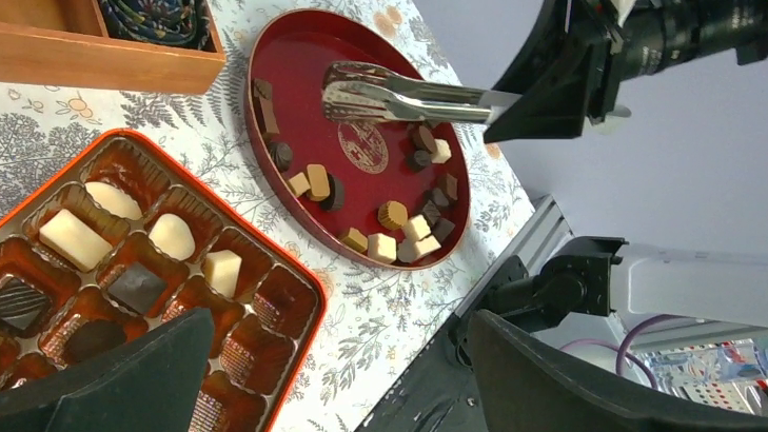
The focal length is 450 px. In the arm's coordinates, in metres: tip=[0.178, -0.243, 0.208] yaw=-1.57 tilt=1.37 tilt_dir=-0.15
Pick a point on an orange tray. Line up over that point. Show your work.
Orange tray: at (268, 318)
Where the gripper would land: (156, 392)
Error right in the picture ≈ 0.064 m
Error up in the picture ≈ 0.057 m
Picture right, in the arm's axes = (cos(yaw), sin(yaw)) = (cos(-1.57), sin(-1.57)) = (0.001, -1.000)
Picture up, in the arm's axes = (-sin(yaw), cos(yaw)) = (1.000, 0.001)
Move = error right × picture right + error up × picture up = 0.064 × (0.001, -1.000) + 0.057 × (1.000, 0.001) = (0.057, -0.064) m
Goal = tip + move = (0.178, -0.243) + (0.057, -0.064) = (0.235, -0.307) m
Length of the move = √(0.057² + (-0.064)²) = 0.086 m
Already lined up (within 0.02 m)? 0.086 ≥ 0.02, so no
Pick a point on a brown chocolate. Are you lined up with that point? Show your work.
Brown chocolate: at (333, 202)
Where the gripper would land: (156, 392)
Error right in the picture ≈ 0.118 m
Error up in the picture ≈ 0.178 m
Picture right, in the arm's axes = (cos(yaw), sin(yaw)) = (cos(-1.57), sin(-1.57)) = (0.001, -1.000)
Picture up, in the arm's axes = (-sin(yaw), cos(yaw)) = (1.000, 0.001)
Move = error right × picture right + error up × picture up = 0.118 × (0.001, -1.000) + 0.178 × (1.000, 0.001) = (0.178, -0.118) m
Goal = tip + move = (0.178, -0.243) + (0.178, -0.118) = (0.356, -0.361) m
Length of the move = √(0.178² + (-0.118)²) = 0.214 m
Lined up (within 0.02 m)? 0.214 ≥ 0.02, so no
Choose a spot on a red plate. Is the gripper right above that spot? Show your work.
Red plate: at (312, 37)
Where the gripper would land: (156, 392)
Error right in the picture ≈ 0.092 m
Error up in the picture ≈ 0.389 m
Picture right, in the arm's axes = (cos(yaw), sin(yaw)) = (cos(-1.57), sin(-1.57)) = (0.001, -1.000)
Picture up, in the arm's axes = (-sin(yaw), cos(yaw)) = (1.000, 0.001)
Move = error right × picture right + error up × picture up = 0.092 × (0.001, -1.000) + 0.389 × (1.000, 0.001) = (0.389, -0.092) m
Goal = tip + move = (0.178, -0.243) + (0.389, -0.092) = (0.567, -0.335) m
Length of the move = √(0.389² + (-0.092)²) = 0.400 m
Lined up (within 0.02 m)? 0.400 ≥ 0.02, so no
